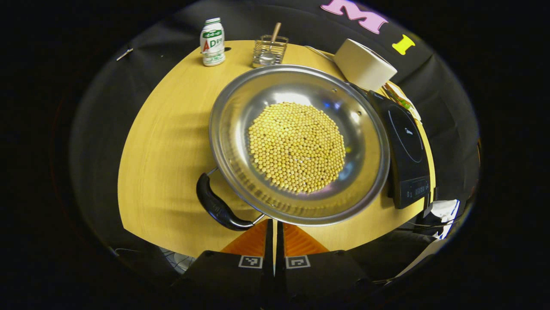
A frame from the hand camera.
Prompt: what depth is the point at [175, 202] at
No need to be exact.
Response: I'd say 0.17 meters.

Prompt: I want to know how far the point at [204, 93] is from the camera. No need to be exact.
Response: Depth: 0.23 meters.

Prompt: Based on this photo, what's the distance between the point at [204, 93] and the point at [172, 133]? No need to be exact.
Response: I get 0.12 meters.

Prompt: Please report the distance between the lens and the point at [313, 64]. No need to be exact.
Response: 0.34 meters, roughly.

Prompt: Depth-wise, how much farther is the point at [239, 70] than the point at [181, 195]? No need to be exact.
Response: Something like 0.10 meters.

